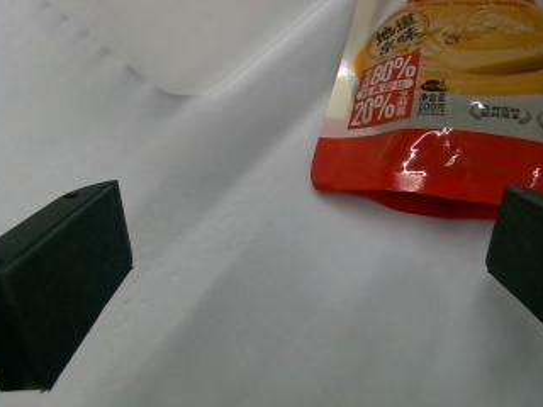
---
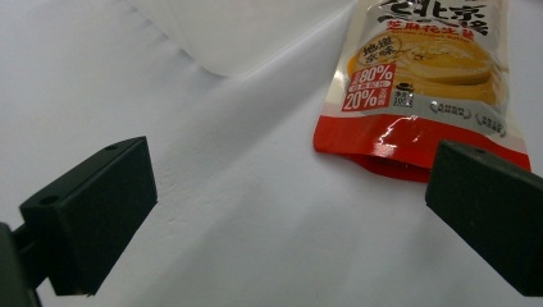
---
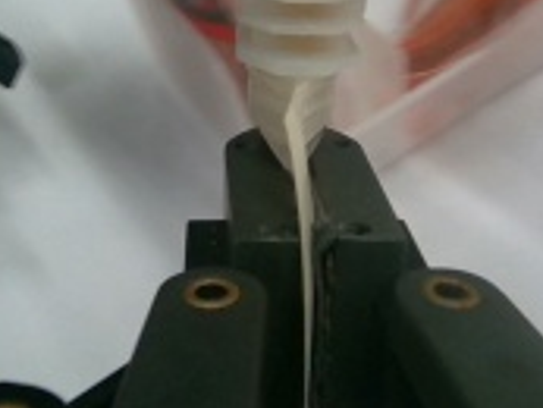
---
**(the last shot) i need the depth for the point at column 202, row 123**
Around 31.8 cm

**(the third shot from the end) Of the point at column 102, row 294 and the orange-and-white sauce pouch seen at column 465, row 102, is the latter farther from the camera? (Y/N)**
Y

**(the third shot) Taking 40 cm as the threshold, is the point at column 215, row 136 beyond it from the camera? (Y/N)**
N

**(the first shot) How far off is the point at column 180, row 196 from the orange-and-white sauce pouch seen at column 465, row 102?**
Around 10.6 cm

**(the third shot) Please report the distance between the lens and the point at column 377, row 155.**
Around 27.2 cm

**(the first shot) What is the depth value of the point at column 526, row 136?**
Around 10.7 cm

